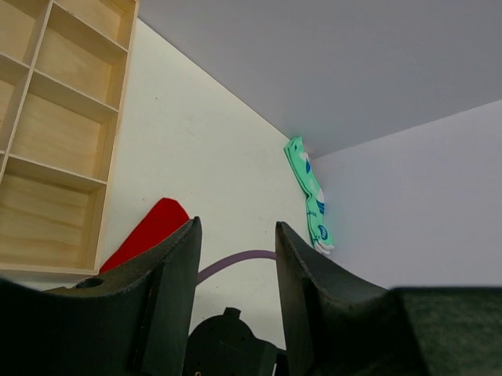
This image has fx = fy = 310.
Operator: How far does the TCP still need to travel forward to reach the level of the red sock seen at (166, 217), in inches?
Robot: ~8.0 inches.
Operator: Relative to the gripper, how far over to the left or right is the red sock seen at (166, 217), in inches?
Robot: 5.2 inches to the left.
